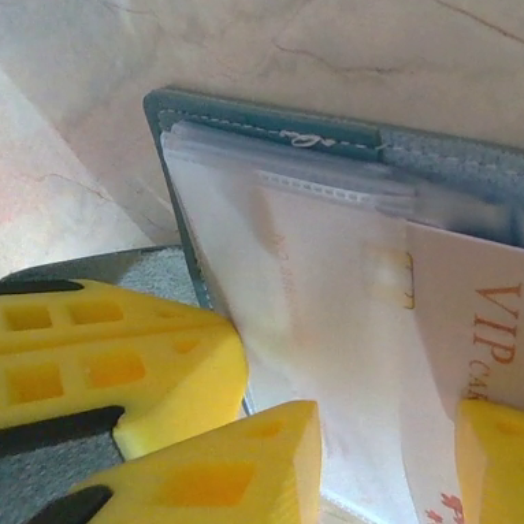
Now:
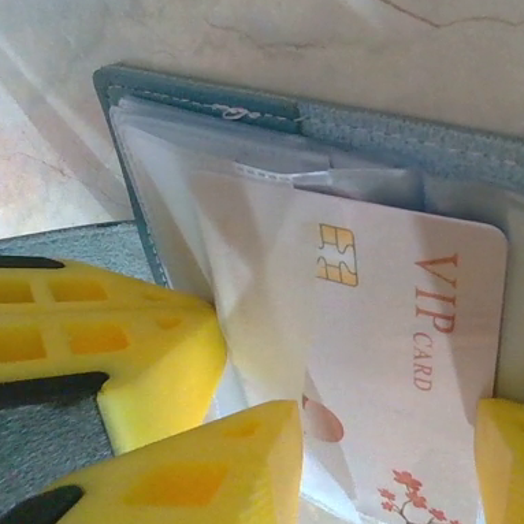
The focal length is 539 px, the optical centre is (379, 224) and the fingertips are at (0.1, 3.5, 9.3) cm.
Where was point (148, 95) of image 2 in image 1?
[205, 120]
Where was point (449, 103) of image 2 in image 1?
out of view
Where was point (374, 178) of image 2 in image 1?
[463, 211]
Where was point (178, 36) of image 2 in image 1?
[241, 58]
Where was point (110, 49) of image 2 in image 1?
[161, 72]
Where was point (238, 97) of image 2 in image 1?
[310, 124]
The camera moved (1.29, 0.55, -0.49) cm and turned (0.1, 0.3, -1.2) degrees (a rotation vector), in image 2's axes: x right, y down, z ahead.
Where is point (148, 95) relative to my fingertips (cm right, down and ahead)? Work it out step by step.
In image 1: (205, 120)
Lens distortion: small
Without the rotation = (205, 120) rotated by (-0.1, -0.3, 1.2) degrees = (204, 117)
Disparity in x = 204 - 148 = 56 px
Pixels from centre = 204 - 379 = -175 px
Depth = (focal length × move right - pixels from centre × move ahead) / disparity = (539 × 1.29 - (-175) × (-0.49)) / 56 = (695.31 - 85.75) / 56 = 609.56 / 56 = 10.9 cm
Right of the camera = (x - centre x) × depth / focal length = (148 - 379) × 10.9 / 539 = -4.7 cm
Down from the camera = (y - centre y) × depth / focal length = (95 - 224) × 10.9 / 539 = -2.6 cm
Offset = (right, down, depth) - fingertips = (-4.7, -2.6, 10.9) - (0.1, 3.5, 9.3) = (-4.8, -6.1, 1.6) cm
If I closed now, would that point be between the fingertips? no
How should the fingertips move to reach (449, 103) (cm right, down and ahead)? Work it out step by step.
In image 1: out of view, so can't triangulate
Estimated depth ≈ 7.3 cm
Right of the camera = (x - centre x) × depth / focal length = (449 - 379) × 7.3 / 539 = 0.9 cm
Down from the camera = (y - centre y) × depth / focal length = (103 - 224) × 7.3 / 539 = -1.6 cm
Offset = (right, down, depth) - fingertips = (0.9, -1.6, 7.3) - (0.1, 3.5, 9.3) = (0.8, -5.1, -2.0) cm
If I closed now, would that point be between the fingertips? no
